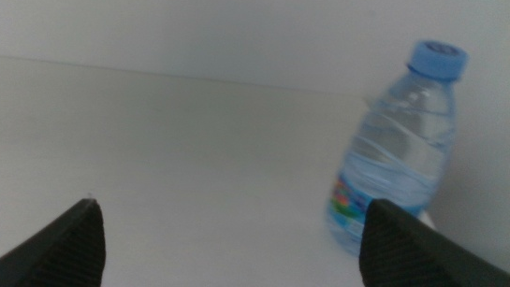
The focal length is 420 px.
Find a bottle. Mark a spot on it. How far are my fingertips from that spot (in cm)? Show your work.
Where the fingertips would meet: pixel (230, 235), depth ≈ 11.9 cm
Bottle: pixel (396, 156), depth ≈ 28.5 cm
Forward = object depth - fingertip depth = 28.5 - 11.9 = 16.6 cm
Right of the fingertips ≈ 12.2 cm
Down from the fingertips ≈ -0.8 cm
Distance = sqrt(forward^2 + right^2 + down^2) = sqrt(16.6^2 + 12.2^2 + (-0.8)^2) = 20.6 cm
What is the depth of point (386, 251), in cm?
10.3
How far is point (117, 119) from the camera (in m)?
0.477
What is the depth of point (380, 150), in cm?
29.0
